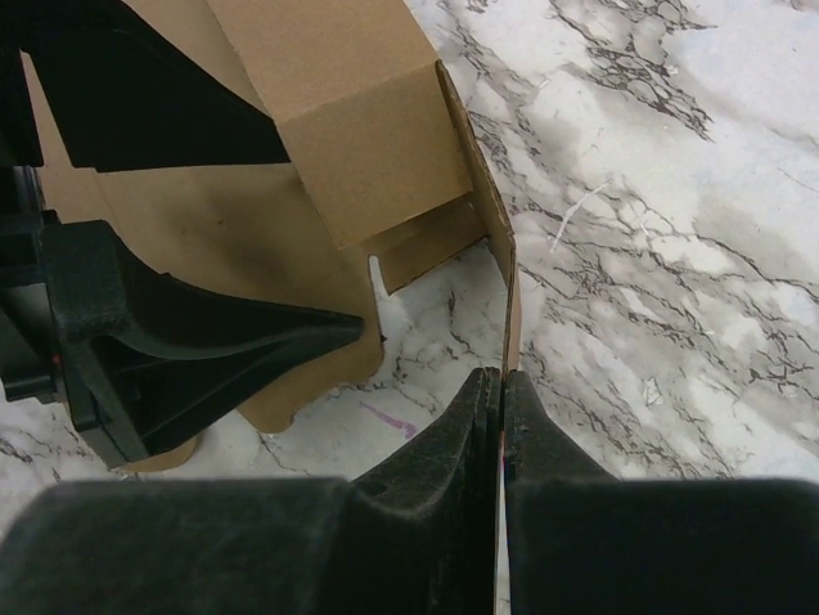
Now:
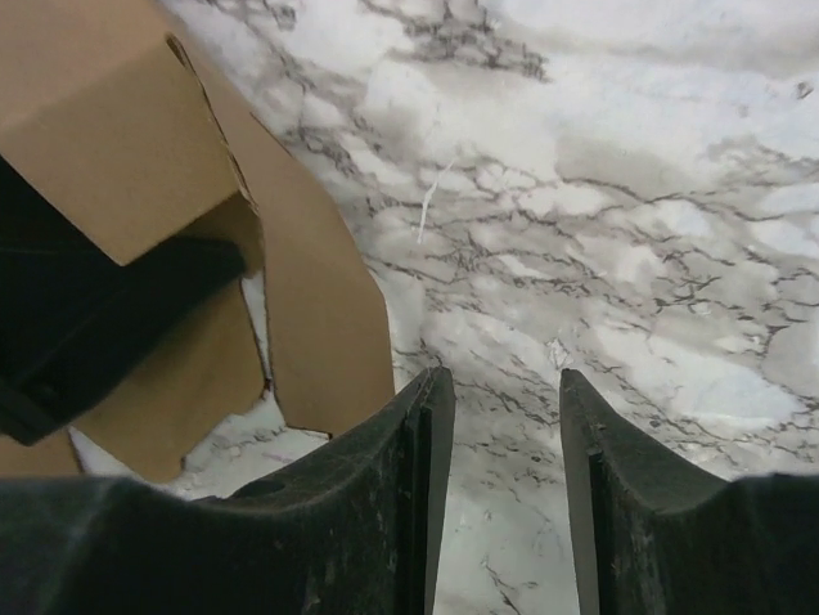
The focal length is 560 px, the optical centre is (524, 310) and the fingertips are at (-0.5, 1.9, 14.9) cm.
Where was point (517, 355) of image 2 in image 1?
[614, 383]
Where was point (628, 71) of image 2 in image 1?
[782, 153]
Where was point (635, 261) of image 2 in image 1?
[742, 330]
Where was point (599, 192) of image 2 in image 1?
[727, 257]
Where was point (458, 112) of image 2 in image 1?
[617, 142]
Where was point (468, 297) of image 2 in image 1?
[583, 317]
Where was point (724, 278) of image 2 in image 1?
[817, 369]
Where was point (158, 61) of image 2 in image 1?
[423, 82]
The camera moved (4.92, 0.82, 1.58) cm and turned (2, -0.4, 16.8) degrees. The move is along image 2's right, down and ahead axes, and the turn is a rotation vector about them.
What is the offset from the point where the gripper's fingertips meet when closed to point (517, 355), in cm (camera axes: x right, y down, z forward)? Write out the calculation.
Match in image 1: (614, 383)
Lens distortion: small
With the camera's turn undone = (614, 383) rotated by (-2, 0.4, -16.8) degrees = (639, 373)
Shift in x = 639 - 517 = 122 px
Pixels from centre = 639 - 524 = 115 px
Depth = (focal length * move right - pixels from centre * move ahead) / shift = (560 * 4.92 - 115 * 1.58) / 122 = (2755.2 - 181.7) / 122 = 2573.5 / 122 = 21.1 cm
Right of the camera = (x - centre x) * depth / focal length = (517 - 524) * 21.1 / 560 = -0.3 cm
Down from the camera = (y - centre y) * depth / focal length = (355 - 310) * 21.1 / 560 = 1.7 cm
Offset = (right, down, depth) - fingertips = (-0.3, 1.7, 21.1) - (-0.5, 1.9, 14.9) = (0.2, -0.2, 6.2) cm
Would the fingertips close on that exact spot? no
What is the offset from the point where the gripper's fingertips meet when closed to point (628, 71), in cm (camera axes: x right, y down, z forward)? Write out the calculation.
Match in image 1: (782, 153)
Lens distortion: small
With the camera's turn undone = (782, 153) rotated by (-2, 0.4, -16.8) degrees = (731, 106)
Shift in x = 731 - 628 = 103 px
Pixels from centre = 731 - 524 = 207 px
Depth = (focal length * move right - pixels from centre * move ahead) / shift = (560 * 4.92 - 207 * 1.58) / 103 = (2755.2 - 327.06) / 103 = 2428.14 / 103 = 23.6 cm
Right of the camera = (x - centre x) * depth / focal length = (628 - 524) * 23.6 / 560 = 4.4 cm
Down from the camera = (y - centre y) * depth / focal length = (71 - 310) * 23.6 / 560 = -10.1 cm
Offset = (right, down, depth) - fingertips = (4.4, -10.1, 23.6) - (-0.5, 1.9, 14.9) = (4.9, -12.0, 8.7) cm
Would the fingertips close on that exact spot? no
